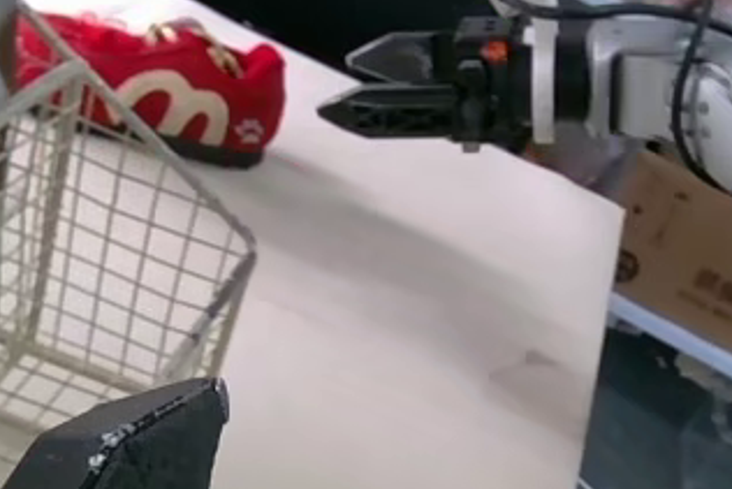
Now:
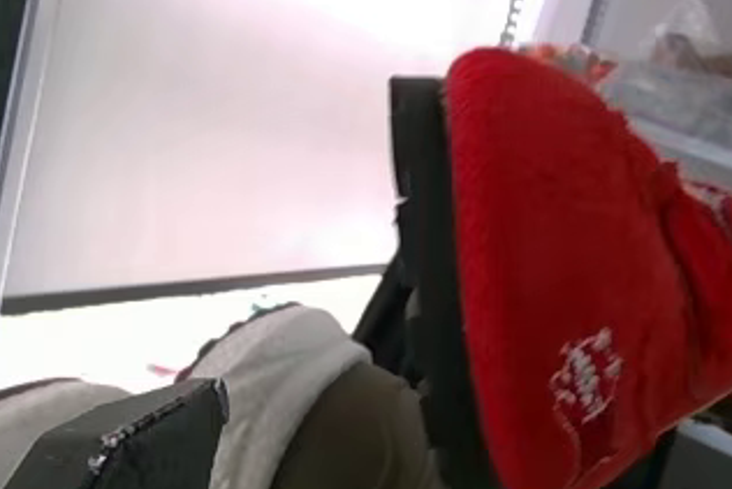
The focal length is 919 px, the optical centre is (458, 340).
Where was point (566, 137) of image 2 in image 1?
moved
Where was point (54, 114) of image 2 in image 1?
out of view
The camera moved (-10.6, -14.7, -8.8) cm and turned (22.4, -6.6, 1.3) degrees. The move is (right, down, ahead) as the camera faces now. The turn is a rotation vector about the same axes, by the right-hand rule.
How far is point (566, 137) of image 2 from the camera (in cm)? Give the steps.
In image 1: it moved, so can't triangulate
Depth ≈ 14.2 cm
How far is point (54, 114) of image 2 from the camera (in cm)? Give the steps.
In image 1: out of view, so can't triangulate
Depth ≈ 112.7 cm
